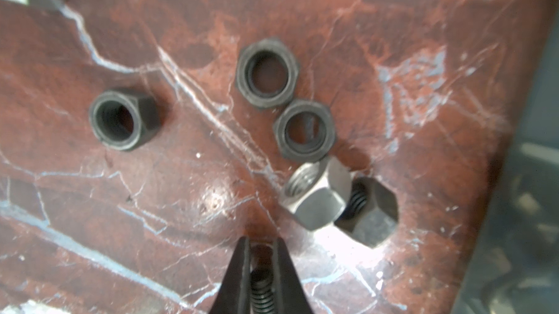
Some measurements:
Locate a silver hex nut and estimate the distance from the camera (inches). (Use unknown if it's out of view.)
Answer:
(317, 195), 2.6 inches
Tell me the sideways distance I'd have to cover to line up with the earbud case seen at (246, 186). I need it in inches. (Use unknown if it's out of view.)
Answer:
unknown
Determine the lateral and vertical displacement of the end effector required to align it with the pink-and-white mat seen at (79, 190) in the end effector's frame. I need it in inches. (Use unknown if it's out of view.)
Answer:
unknown
